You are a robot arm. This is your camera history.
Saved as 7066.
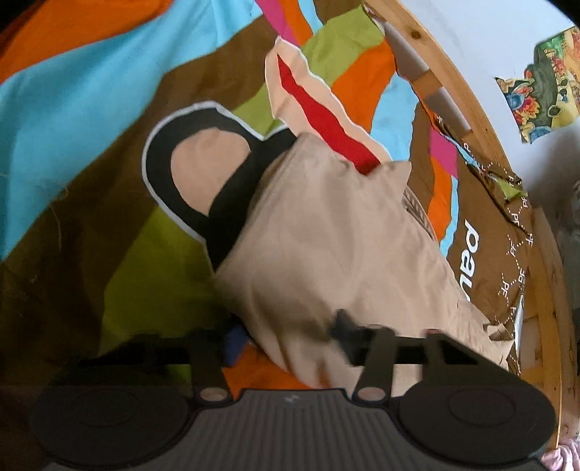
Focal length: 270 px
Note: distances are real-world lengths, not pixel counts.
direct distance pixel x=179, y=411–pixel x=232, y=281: 9.3 cm
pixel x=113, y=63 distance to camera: 8.7 cm
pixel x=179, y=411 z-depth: 5.0 cm
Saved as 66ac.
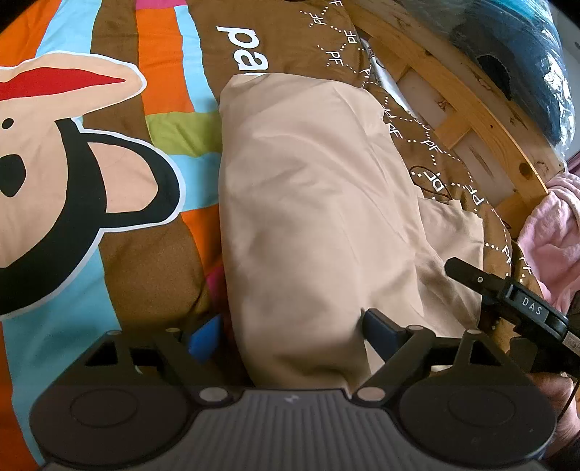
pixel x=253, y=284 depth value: 13.9 cm
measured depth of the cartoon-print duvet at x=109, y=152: 17.2 cm
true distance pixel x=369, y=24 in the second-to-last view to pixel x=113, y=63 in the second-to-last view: 41.7 cm
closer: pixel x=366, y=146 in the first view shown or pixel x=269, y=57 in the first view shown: Pixel x=269, y=57 in the first view shown
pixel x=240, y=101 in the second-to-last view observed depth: 19.0 cm
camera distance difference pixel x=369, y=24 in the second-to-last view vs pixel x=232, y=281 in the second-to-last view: 17.1 cm
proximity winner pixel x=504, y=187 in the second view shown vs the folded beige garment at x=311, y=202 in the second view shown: The folded beige garment at x=311, y=202 in the second view shown
